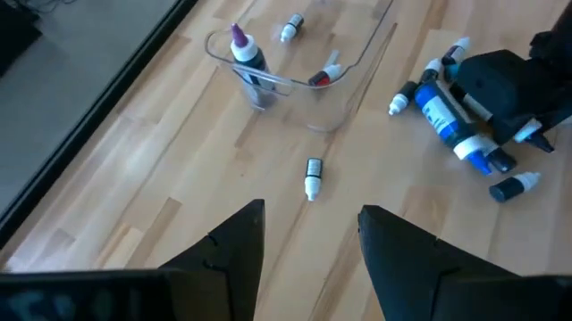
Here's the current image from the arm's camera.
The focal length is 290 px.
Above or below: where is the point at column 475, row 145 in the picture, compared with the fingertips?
above

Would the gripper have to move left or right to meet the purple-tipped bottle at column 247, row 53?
left

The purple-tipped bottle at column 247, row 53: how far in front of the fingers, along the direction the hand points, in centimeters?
22.8

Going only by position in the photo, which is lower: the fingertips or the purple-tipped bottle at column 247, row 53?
the fingertips

